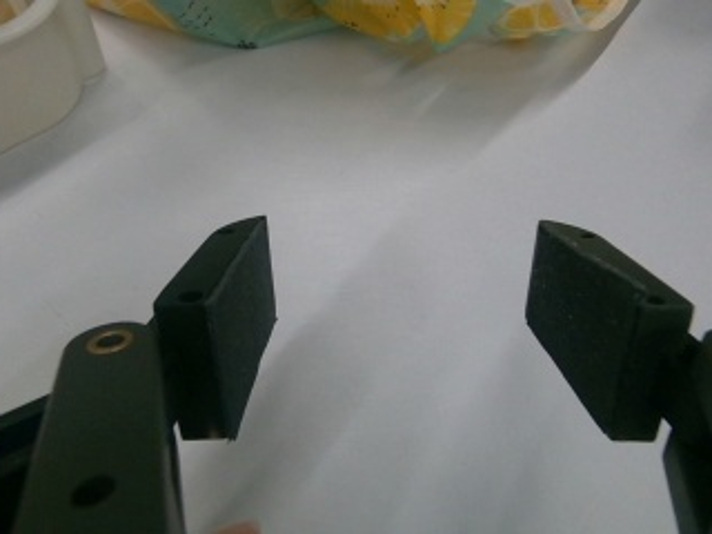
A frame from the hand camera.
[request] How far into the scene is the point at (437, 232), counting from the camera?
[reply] About 167 millimeters.
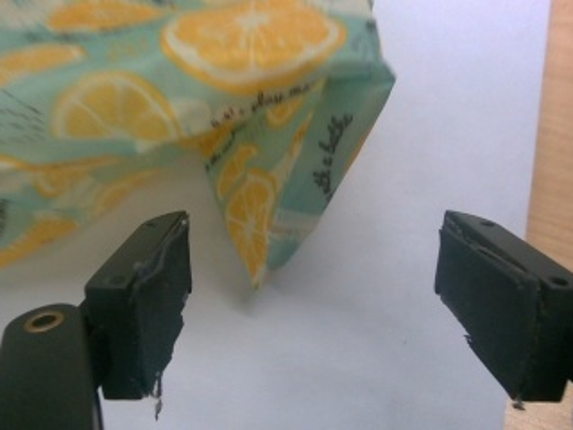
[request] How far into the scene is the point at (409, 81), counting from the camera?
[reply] About 270 millimeters.
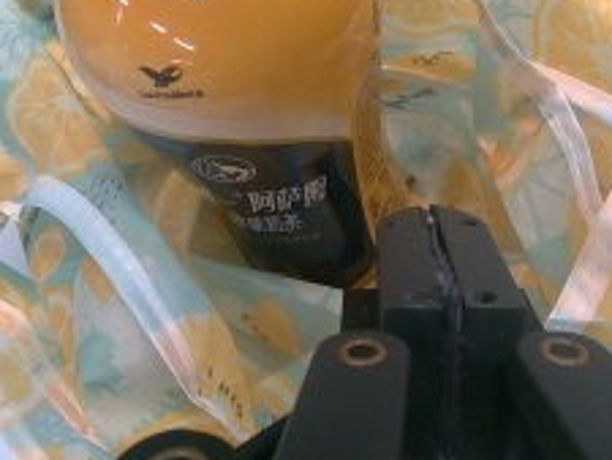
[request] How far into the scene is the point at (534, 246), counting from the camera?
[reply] About 156 millimeters.
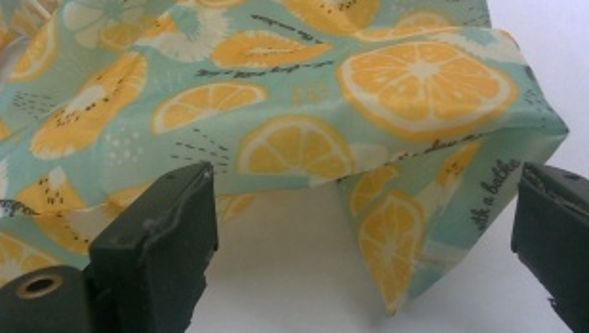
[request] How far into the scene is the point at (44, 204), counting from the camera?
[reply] About 143 millimeters.
